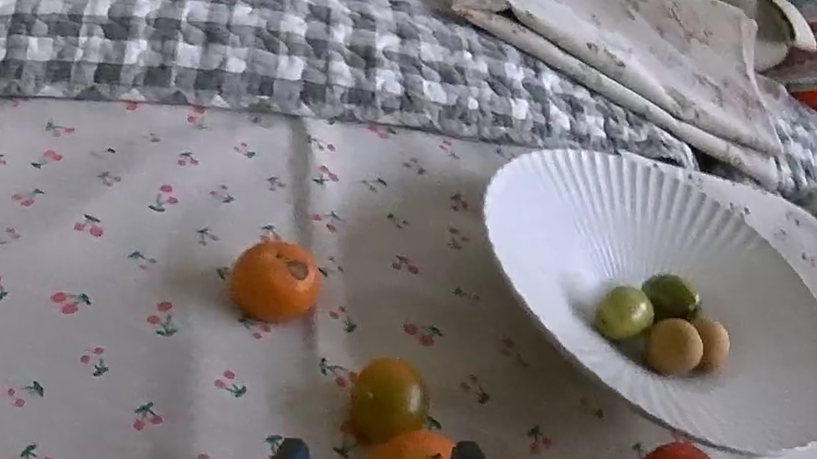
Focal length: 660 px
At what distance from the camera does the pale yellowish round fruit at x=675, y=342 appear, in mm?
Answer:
The depth of the pale yellowish round fruit at x=675, y=342 is 290 mm.
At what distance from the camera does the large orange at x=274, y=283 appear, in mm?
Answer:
The depth of the large orange at x=274, y=283 is 260 mm.
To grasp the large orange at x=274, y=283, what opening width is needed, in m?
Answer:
Measured across, the large orange at x=274, y=283 comes to 0.04 m.
